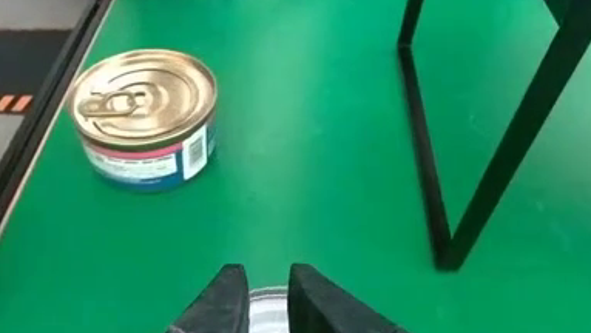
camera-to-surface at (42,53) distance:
178.2 cm
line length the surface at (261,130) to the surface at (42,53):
175.8 cm
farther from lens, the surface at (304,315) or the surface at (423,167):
The surface at (423,167)
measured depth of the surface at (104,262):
25.5 cm
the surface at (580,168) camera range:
32.3 cm
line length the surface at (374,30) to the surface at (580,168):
18.3 cm
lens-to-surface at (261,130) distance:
33.3 cm
